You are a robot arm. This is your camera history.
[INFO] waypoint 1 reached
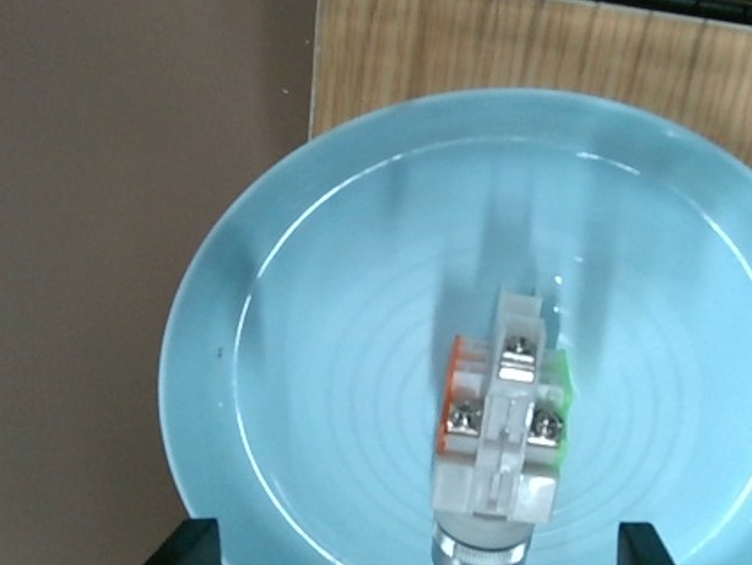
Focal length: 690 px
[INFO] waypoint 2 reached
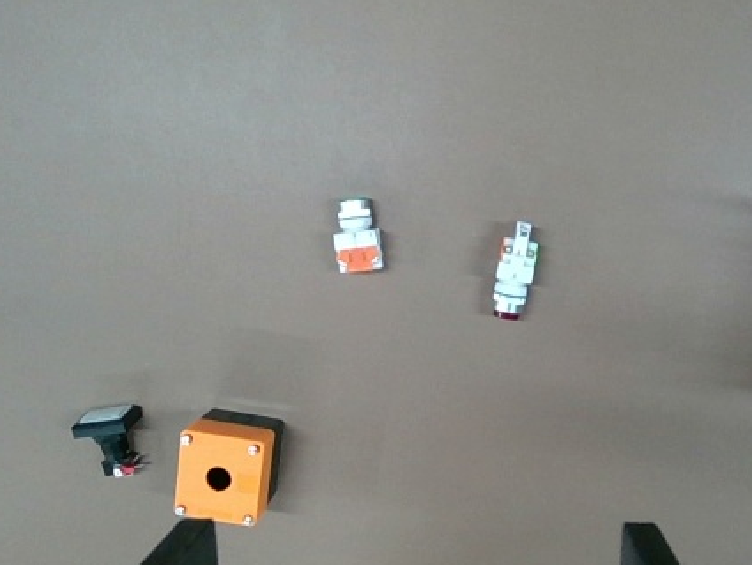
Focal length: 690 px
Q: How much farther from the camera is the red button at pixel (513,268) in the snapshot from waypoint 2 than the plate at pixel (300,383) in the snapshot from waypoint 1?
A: 0.382 metres
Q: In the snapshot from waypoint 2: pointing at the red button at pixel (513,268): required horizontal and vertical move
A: right 0.053 metres; up 0.053 metres
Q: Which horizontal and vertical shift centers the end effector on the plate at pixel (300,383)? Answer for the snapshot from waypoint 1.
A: left 0.037 metres; up 0.035 metres
